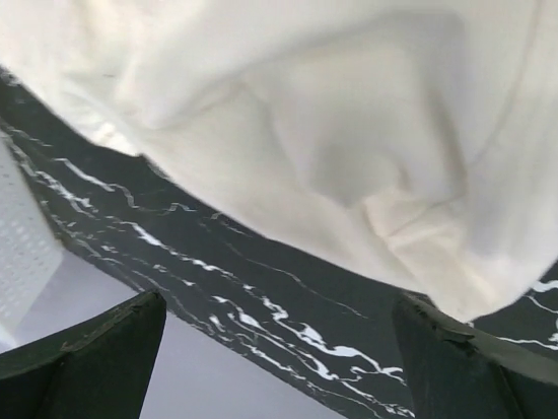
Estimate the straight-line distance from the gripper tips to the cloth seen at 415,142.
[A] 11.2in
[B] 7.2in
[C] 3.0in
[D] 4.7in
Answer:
C
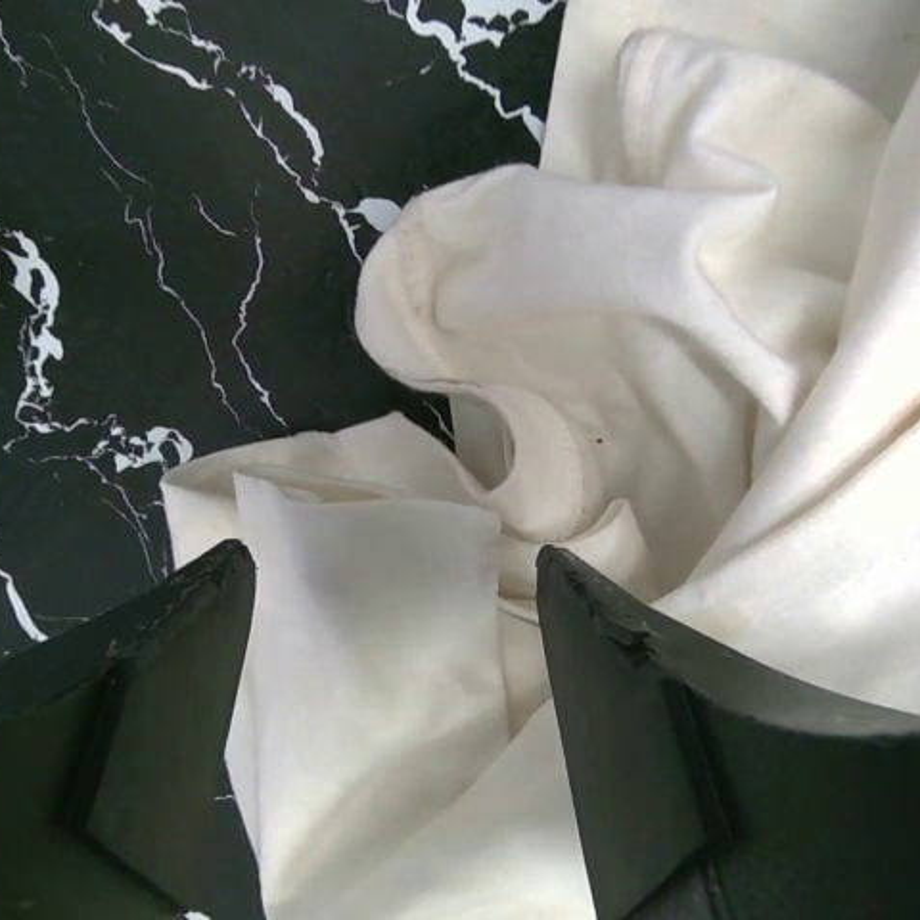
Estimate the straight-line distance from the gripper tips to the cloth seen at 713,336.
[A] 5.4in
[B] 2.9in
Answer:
B
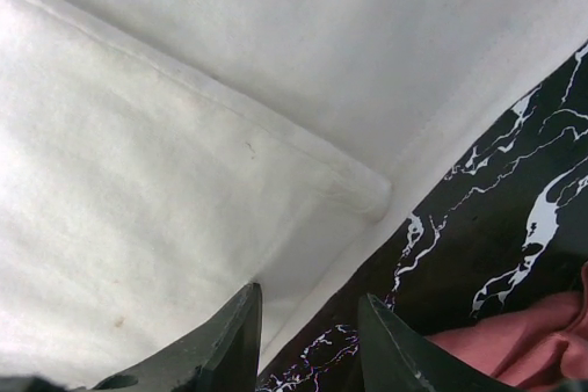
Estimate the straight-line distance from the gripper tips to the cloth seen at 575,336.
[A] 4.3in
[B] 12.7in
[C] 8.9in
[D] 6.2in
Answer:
A
